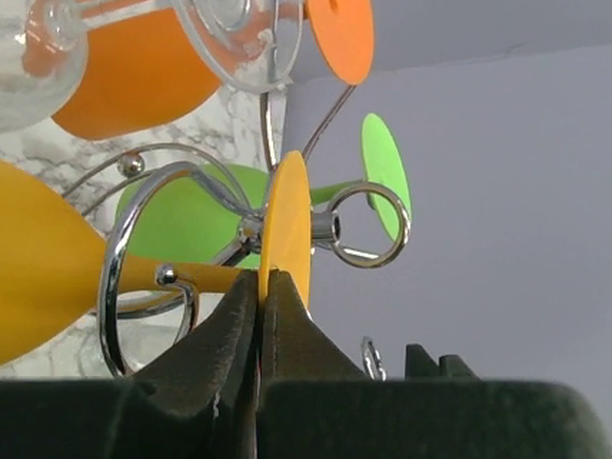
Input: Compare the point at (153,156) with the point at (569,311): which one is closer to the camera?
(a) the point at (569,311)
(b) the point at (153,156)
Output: (b) the point at (153,156)
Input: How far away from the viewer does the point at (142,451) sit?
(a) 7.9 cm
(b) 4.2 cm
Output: (b) 4.2 cm
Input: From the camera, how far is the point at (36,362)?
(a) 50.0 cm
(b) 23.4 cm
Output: (a) 50.0 cm
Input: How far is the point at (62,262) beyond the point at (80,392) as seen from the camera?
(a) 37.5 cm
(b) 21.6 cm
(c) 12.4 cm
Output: (c) 12.4 cm
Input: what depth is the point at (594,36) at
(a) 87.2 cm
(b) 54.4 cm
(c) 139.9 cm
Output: (a) 87.2 cm
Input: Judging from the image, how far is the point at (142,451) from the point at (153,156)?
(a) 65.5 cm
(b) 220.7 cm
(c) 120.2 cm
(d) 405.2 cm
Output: (a) 65.5 cm
